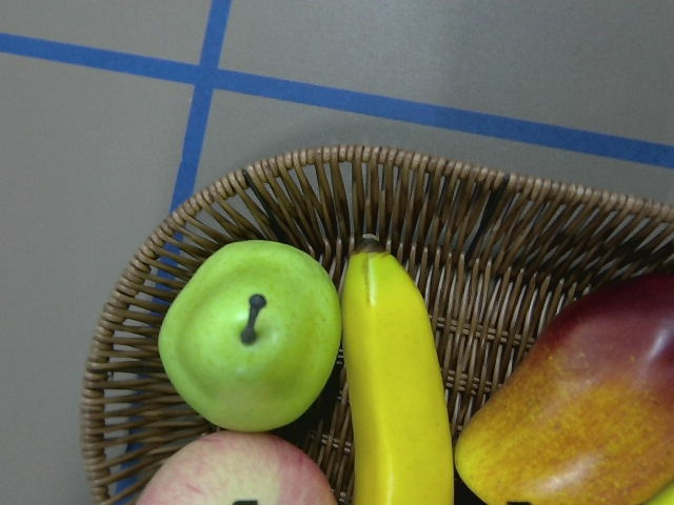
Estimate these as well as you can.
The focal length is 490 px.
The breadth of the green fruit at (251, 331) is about 0.066 m.
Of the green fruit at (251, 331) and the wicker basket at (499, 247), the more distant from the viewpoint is the wicker basket.
